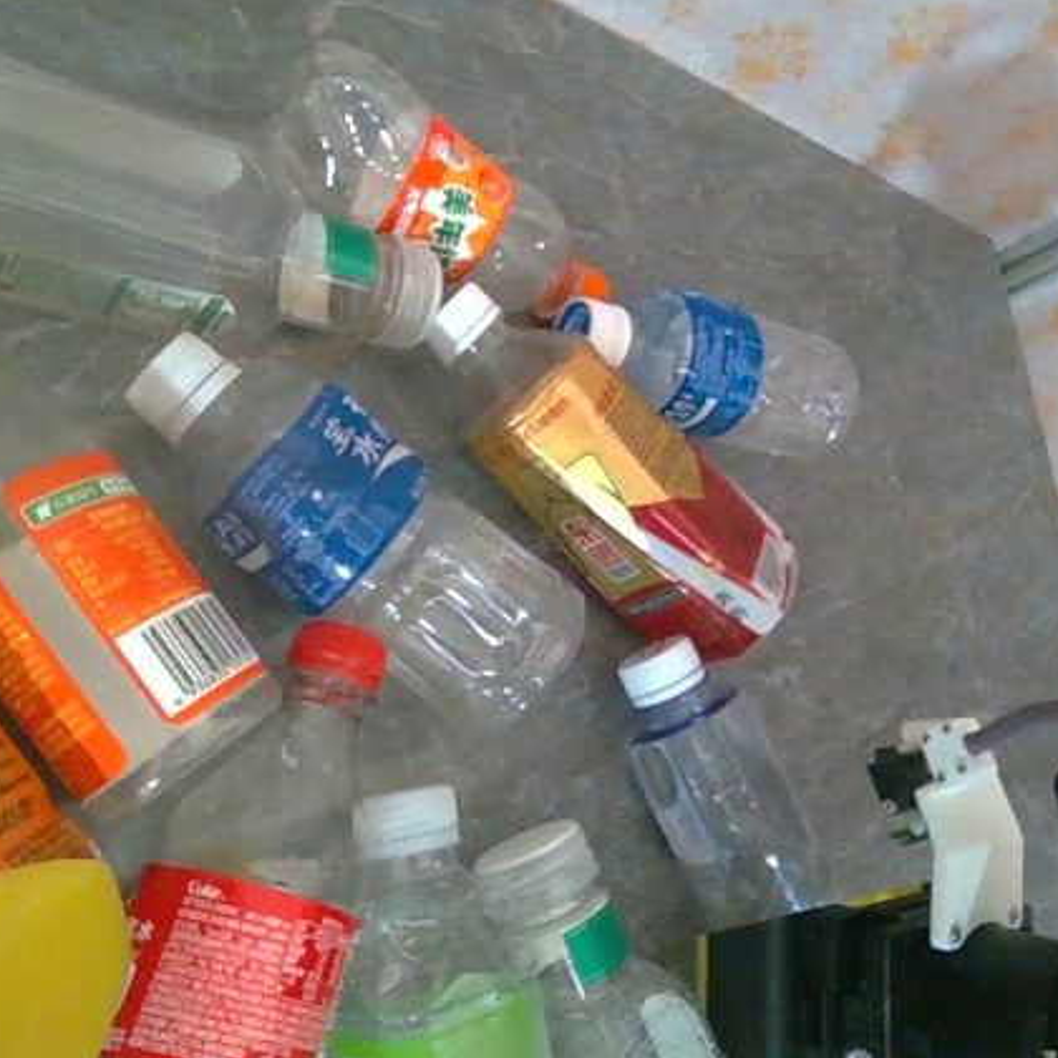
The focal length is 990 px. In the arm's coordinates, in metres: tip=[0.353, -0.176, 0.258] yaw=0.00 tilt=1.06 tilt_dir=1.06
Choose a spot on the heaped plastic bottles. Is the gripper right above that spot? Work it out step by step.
Heaped plastic bottles: pixel (341, 505)
Where the gripper would land: (23, 927)
Offset right in the image ≈ 0.050 m
Offset up in the image ≈ 0.117 m
Image right, in the arm's axes = (cos(yaw), sin(yaw)) = (cos(0.00), sin(0.00)) = (1.000, 0.000)
Image up, in the arm's axes = (-sin(yaw), cos(yaw)) = (0.000, 1.000)
Move = offset right · image right + offset up · image up = 0.050 · (1.000, 0.000) + 0.117 · (0.000, 1.000) = (0.050, 0.117) m
Target = tip + move = (0.353, -0.176) + (0.050, 0.117) = (0.403, -0.059) m
Distance to move = √(0.050² + 0.117²) = 0.127 m
Lined up (within 0.02 m)? 0.127 ≥ 0.02, so no
